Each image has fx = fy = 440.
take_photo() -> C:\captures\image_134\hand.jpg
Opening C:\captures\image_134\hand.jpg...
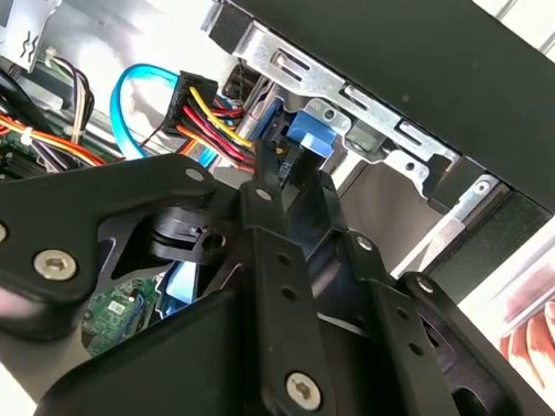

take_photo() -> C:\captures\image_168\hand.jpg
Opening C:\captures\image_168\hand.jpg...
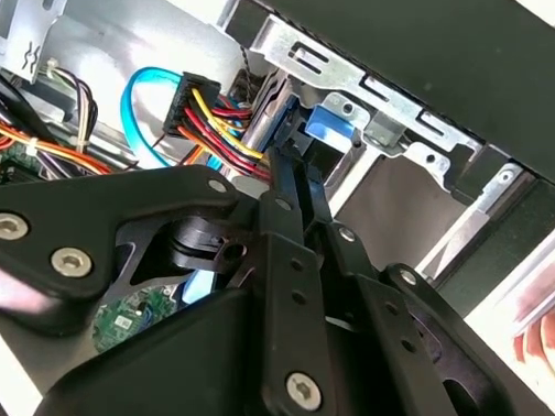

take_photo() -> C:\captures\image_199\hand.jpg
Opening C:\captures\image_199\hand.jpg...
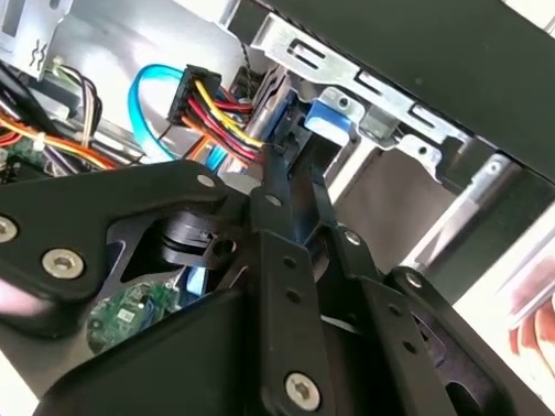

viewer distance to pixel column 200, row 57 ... 30.0 cm
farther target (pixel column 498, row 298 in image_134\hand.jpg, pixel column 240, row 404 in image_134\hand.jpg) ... pixel column 498, row 298 in image_134\hand.jpg
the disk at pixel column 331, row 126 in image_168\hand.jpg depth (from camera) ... 15.0 cm
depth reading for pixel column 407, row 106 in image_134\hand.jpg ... 13.6 cm
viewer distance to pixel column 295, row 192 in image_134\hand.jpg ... 17.1 cm
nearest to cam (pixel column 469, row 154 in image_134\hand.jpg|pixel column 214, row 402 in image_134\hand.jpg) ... pixel column 214, row 402 in image_134\hand.jpg
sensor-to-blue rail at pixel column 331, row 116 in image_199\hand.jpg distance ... 15.9 cm
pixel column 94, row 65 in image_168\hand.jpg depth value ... 29.4 cm
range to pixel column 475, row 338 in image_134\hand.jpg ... 10.8 cm
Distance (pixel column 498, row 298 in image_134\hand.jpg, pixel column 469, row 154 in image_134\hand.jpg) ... 29.5 cm
